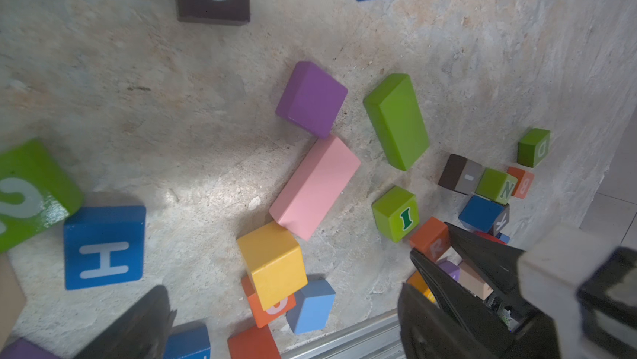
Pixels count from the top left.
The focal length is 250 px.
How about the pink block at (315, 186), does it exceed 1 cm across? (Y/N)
Y

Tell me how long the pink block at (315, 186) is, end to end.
about 5.7 cm

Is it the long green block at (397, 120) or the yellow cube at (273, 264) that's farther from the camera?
the long green block

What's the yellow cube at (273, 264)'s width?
about 3.1 cm

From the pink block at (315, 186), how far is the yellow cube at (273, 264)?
about 4.6 cm

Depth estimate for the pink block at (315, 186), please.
about 14.8 cm

